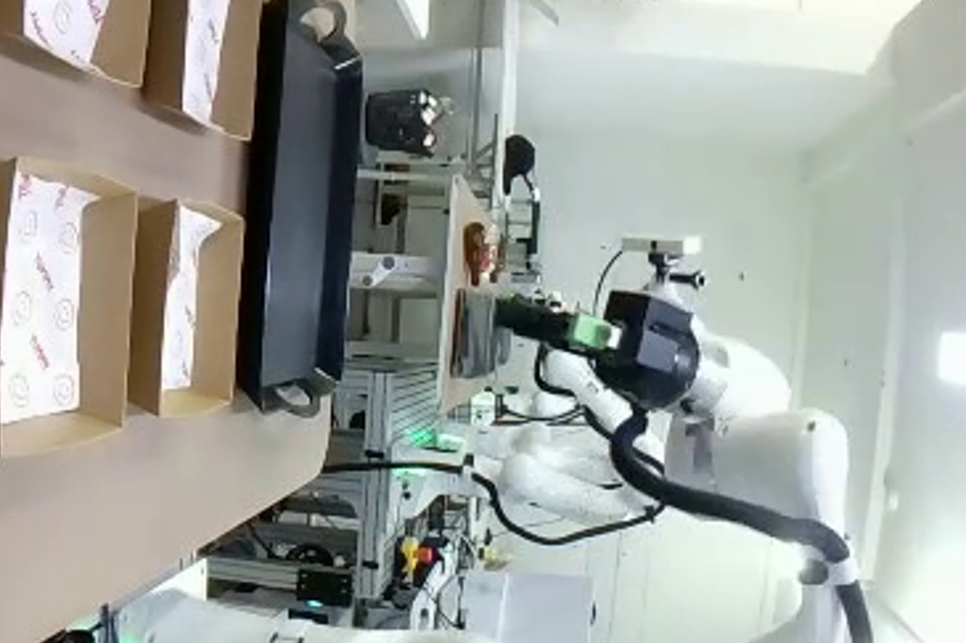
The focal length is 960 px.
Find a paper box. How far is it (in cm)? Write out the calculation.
Pixel: (194, 321)
Edges: (179, 412), (192, 201)
Apparent size = sqrt((192 - 179)^2 + (412 - 201)^2) = 211 px
True size: about 15.4 cm
Distance = focal length * true size / apparent size = 960 * 15.4 / 211 = 70.1 cm
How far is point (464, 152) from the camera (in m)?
3.749
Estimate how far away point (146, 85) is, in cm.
61.1
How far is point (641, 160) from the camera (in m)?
4.693
